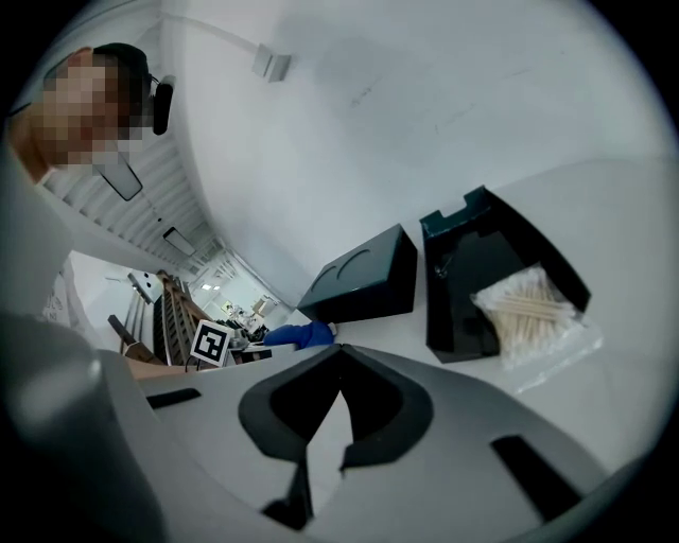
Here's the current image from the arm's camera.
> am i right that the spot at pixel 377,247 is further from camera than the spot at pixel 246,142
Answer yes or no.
No.
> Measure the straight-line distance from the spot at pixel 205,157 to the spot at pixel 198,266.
~398 centimeters.
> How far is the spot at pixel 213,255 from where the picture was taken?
~368 centimeters.
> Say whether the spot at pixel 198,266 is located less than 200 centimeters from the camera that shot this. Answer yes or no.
No.
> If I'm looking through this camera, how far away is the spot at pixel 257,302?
~390 centimeters.
